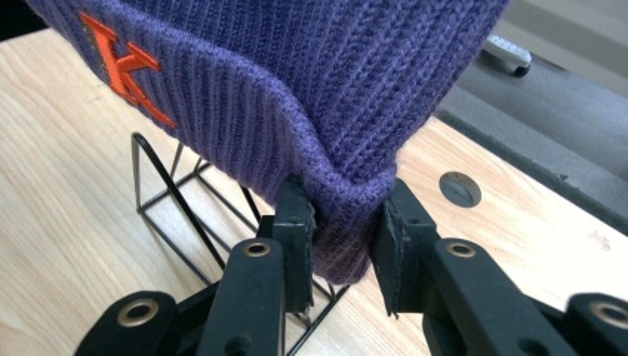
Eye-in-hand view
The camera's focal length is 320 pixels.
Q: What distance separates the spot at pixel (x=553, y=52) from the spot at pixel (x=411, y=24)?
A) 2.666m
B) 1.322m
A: B
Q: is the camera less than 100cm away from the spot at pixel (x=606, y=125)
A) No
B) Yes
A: A
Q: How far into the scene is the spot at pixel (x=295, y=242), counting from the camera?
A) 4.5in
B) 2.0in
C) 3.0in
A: C
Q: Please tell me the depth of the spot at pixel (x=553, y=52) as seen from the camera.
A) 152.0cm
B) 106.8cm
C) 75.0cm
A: B
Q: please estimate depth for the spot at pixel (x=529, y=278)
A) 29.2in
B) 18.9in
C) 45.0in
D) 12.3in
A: D
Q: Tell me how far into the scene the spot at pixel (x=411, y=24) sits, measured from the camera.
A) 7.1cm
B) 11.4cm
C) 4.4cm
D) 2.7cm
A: A
